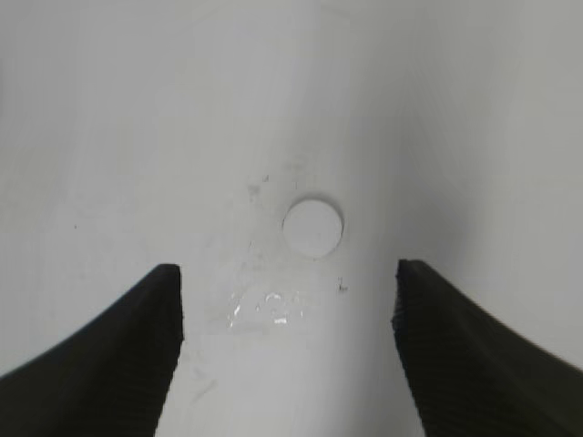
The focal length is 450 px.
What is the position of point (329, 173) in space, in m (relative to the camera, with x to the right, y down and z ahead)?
(0.024, -0.019, 0.304)

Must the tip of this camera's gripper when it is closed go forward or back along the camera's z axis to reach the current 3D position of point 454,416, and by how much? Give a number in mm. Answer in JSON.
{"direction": "back", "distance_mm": 36}

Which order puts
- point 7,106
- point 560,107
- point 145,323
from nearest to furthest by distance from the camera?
point 145,323, point 560,107, point 7,106

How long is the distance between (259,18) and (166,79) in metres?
0.079

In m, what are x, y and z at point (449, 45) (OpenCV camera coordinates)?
(0.105, -0.106, 0.304)

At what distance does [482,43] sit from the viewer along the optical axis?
11.90 inches

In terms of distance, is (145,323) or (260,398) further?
(260,398)

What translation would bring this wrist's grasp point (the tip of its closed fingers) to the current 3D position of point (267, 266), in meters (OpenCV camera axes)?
(-0.017, 0.018, 0.181)

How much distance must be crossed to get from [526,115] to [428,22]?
0.295 ft

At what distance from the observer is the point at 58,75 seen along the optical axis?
331 millimetres

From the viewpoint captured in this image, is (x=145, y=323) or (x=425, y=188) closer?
(x=145, y=323)

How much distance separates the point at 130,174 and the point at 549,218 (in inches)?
11.10

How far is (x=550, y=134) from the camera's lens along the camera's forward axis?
0.293 meters

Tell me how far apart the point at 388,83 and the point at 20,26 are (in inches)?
10.88

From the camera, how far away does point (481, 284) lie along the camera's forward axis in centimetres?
28.8

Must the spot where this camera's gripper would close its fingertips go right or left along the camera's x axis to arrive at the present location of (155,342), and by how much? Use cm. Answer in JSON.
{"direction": "left", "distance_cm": 2.9}

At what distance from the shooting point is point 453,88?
0.988 feet

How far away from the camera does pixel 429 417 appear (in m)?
0.099

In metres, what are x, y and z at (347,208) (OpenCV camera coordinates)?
(0.036, 0.005, 0.301)

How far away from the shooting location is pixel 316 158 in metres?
0.306

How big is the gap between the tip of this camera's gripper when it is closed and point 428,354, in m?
0.039

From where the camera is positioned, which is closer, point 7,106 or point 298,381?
point 298,381

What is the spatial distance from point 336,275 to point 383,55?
0.502 feet

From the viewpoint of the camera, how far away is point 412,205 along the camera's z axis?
11.68 inches

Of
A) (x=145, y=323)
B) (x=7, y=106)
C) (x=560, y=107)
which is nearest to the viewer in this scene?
(x=145, y=323)

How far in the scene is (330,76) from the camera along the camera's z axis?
310 millimetres

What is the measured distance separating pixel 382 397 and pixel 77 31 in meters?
0.333
